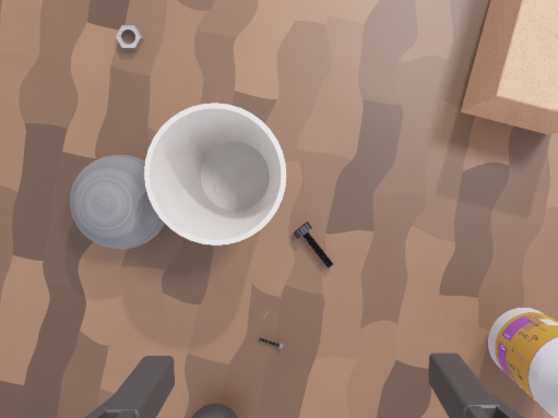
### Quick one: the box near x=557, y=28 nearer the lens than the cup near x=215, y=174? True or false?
true

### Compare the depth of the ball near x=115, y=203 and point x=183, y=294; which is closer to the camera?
Looks like the ball near x=115, y=203.

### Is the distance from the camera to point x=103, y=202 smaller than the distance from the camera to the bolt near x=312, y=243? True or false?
true

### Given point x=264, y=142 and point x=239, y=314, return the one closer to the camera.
It's point x=264, y=142.

